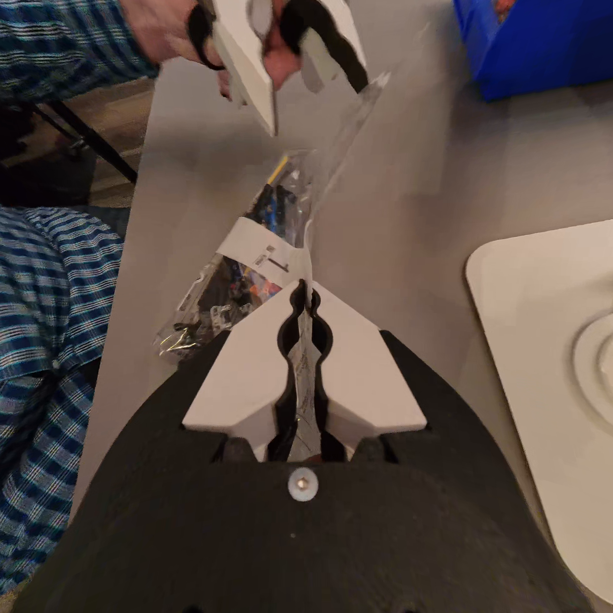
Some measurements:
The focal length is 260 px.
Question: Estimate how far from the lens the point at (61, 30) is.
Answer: approximately 23.2cm

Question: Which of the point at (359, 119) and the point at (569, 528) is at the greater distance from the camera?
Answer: the point at (359, 119)

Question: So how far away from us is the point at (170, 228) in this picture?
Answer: approximately 29.5cm

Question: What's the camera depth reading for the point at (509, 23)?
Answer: approximately 19.4cm

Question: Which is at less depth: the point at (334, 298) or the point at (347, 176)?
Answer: the point at (334, 298)

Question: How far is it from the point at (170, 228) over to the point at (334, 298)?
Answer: approximately 26.2cm

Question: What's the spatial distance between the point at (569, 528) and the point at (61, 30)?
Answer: approximately 53.8cm

